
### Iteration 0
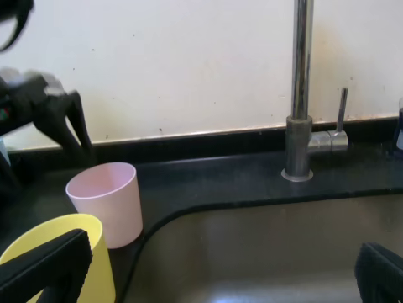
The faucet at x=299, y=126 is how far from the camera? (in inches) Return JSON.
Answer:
{"answer_in": 14.7}
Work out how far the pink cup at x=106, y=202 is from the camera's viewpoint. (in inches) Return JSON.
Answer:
{"answer_in": 11.8}
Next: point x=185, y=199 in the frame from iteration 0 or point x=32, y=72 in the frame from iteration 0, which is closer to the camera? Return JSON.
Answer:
{"answer": "point x=185, y=199 in the frame from iteration 0"}
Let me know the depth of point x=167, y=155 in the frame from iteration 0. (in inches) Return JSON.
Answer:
{"answer_in": 20.3}

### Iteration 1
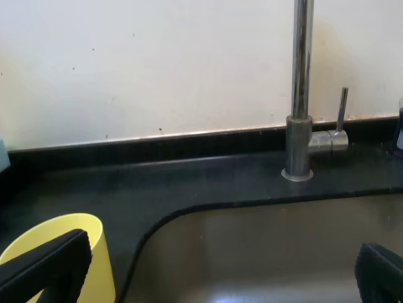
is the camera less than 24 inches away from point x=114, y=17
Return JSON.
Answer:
{"answer": true}

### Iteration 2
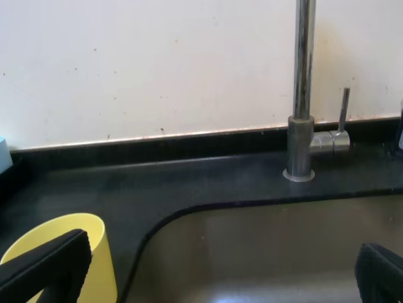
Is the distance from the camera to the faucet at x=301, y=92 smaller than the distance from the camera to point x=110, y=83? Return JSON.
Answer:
{"answer": true}

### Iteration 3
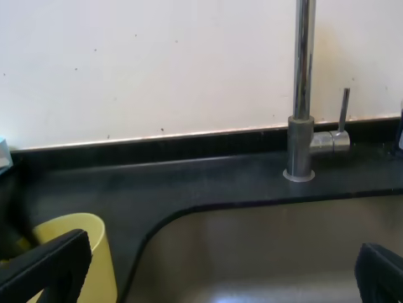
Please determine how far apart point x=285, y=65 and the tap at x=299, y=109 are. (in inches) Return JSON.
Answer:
{"answer_in": 4.5}
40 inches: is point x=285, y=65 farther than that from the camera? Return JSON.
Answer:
{"answer": false}

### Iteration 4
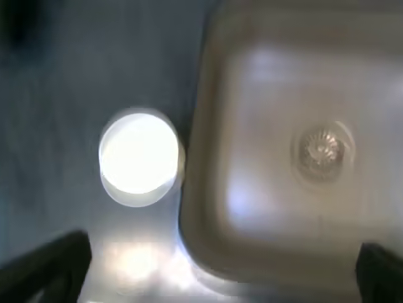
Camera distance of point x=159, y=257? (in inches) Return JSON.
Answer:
{"answer_in": 13.2}
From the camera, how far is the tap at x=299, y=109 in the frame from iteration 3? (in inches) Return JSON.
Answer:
{"answer_in": 14.7}
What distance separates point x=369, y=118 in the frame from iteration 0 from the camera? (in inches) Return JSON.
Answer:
{"answer_in": 18.6}
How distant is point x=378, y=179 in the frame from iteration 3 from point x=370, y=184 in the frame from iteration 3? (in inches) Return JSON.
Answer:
{"answer_in": 0.8}
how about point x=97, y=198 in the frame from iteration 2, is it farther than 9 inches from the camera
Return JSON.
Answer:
{"answer": true}
